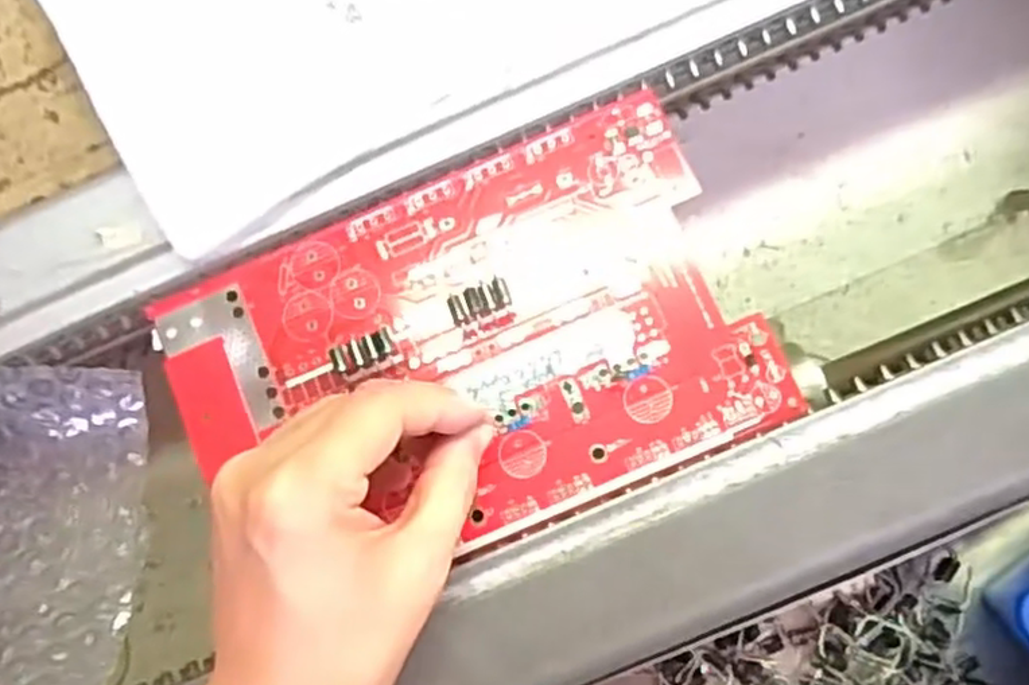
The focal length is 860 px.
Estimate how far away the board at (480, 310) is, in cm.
29.7
